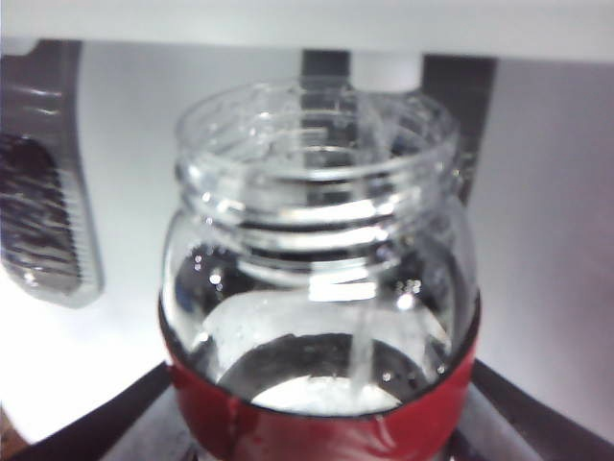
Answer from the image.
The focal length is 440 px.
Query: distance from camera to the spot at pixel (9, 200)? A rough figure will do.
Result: Approx. 0.13 m.
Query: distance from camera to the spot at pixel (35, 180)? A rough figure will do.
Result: Approx. 0.13 m.
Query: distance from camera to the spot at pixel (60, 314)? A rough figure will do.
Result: Approx. 0.20 m.
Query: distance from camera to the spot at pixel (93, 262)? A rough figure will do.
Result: Approx. 0.13 m.
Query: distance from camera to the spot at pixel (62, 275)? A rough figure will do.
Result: Approx. 0.14 m.
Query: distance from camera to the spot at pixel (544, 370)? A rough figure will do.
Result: Approx. 0.12 m.
